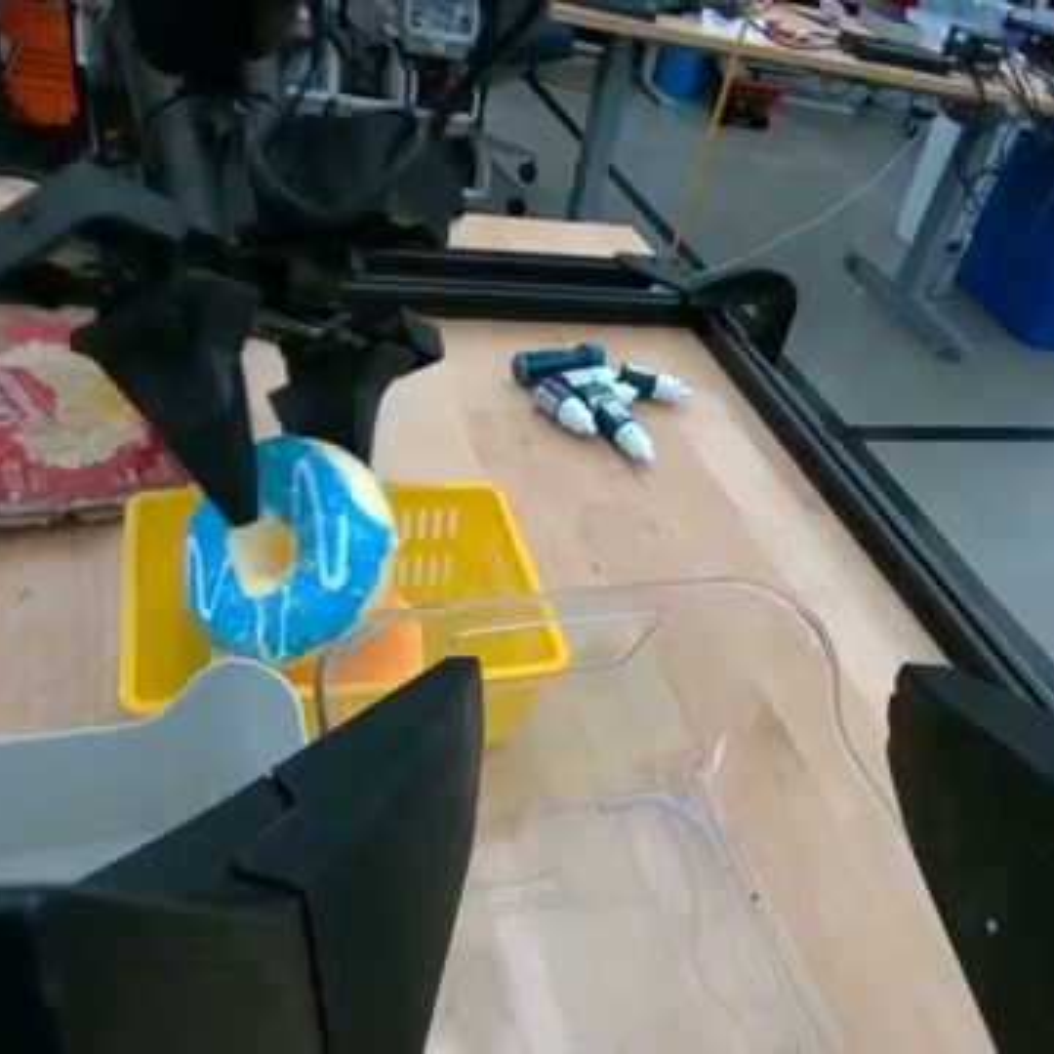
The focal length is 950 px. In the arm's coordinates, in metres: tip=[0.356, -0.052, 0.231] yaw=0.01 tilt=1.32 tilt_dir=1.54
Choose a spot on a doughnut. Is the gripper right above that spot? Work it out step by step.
Doughnut: at (285, 551)
Where the gripper would land: below the picture
Gap right in the picture ≈ -0.095 m
Gap up in the picture ≈ 0.184 m
Picture right, in the arm's axes = (cos(yaw), sin(yaw)) = (cos(0.01), sin(0.01)) = (1.000, 0.010)
Picture up, in the arm's axes = (-sin(yaw), cos(yaw)) = (-0.010, 1.000)
Move = gap right * picture right + gap up * picture up = -0.095 * (1.000, 0.010) + 0.184 * (-0.010, 1.000) = (-0.097, 0.183) m
Target = tip + move = (0.356, -0.052) + (-0.097, 0.183) = (0.259, 0.131) m
Length of the move = sqrt((-0.097)^2 + 0.183^2) = 0.207 m
Lined up (within 0.02 m)? 0.207 >= 0.02, so no
